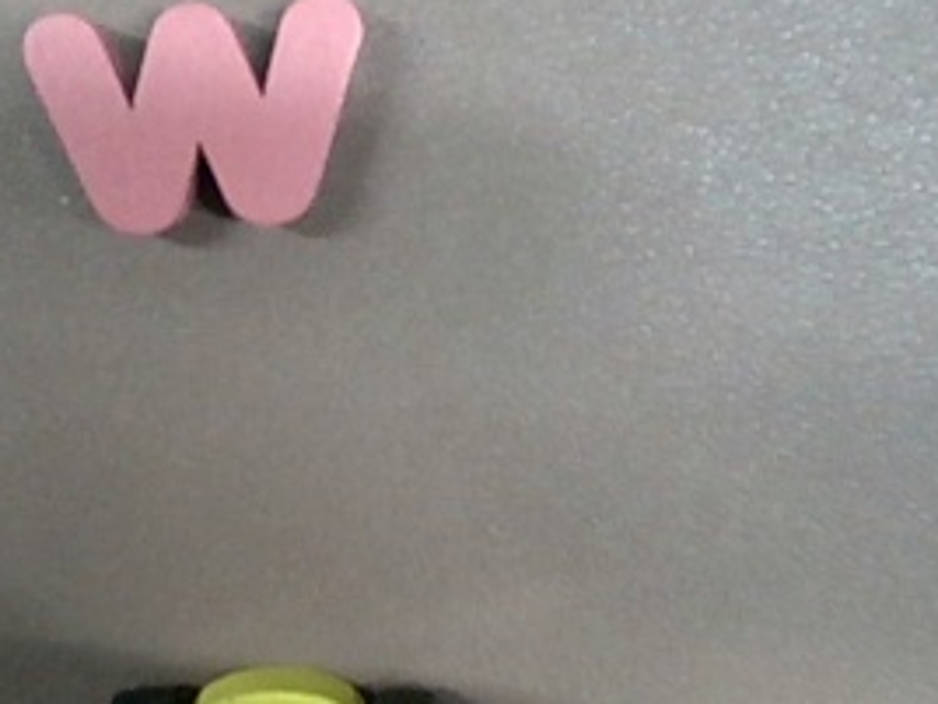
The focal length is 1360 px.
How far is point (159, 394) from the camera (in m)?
0.154
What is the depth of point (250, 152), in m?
0.144
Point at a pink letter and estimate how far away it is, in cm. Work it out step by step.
Location: (134, 141)
Opposite edges: (59, 127), (341, 105)
Size in the image = sqrt((341 - 59)^2 + (127 - 105)^2) = 283 px
Physical size ≈ 3.0 cm
Depth = focal length * physical size / size in the image = 1360 * 3.0 / 283 = 14.4 cm
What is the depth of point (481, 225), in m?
0.152
